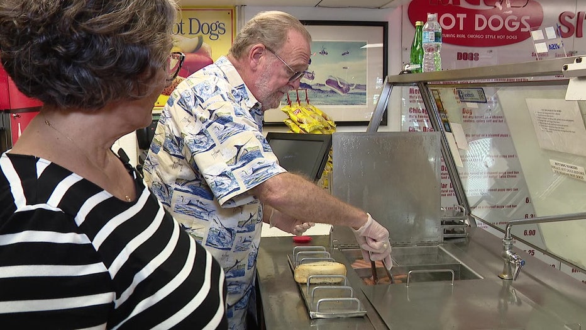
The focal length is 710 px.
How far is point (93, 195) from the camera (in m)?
1.395
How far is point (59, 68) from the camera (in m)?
1.367
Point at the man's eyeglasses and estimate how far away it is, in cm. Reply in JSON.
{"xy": [295, 72], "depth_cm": 221.3}
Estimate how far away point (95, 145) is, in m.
1.442
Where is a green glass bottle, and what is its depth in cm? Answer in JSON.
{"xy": [417, 49], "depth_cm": 265.5}
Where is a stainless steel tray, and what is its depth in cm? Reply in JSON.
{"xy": [323, 292], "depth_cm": 207.0}
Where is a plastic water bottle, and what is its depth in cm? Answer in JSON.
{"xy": [432, 44], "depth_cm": 251.7}
